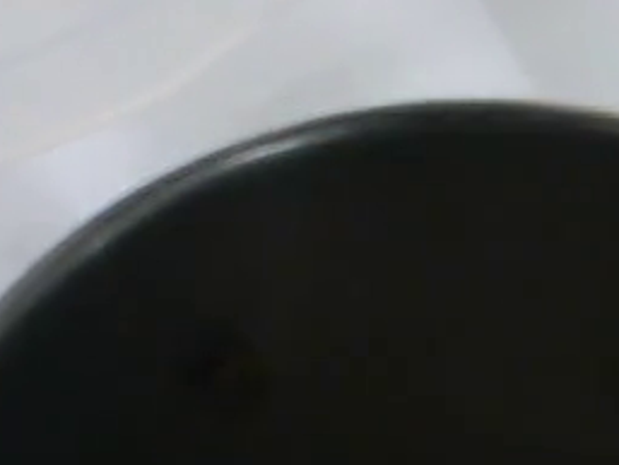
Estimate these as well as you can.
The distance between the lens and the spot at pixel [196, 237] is 3.9 in.
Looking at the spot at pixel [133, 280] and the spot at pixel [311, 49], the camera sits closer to the spot at pixel [133, 280].
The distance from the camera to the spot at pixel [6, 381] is 3.6 in.
